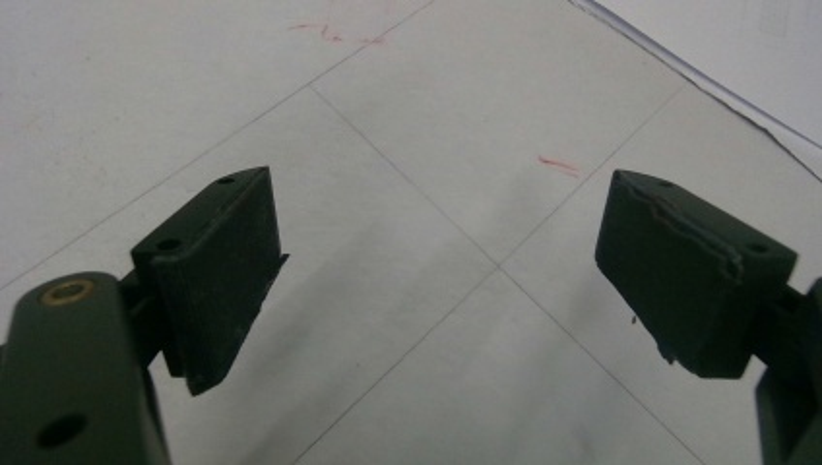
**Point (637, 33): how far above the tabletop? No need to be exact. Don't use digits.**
zero centimetres

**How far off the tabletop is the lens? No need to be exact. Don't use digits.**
twelve centimetres

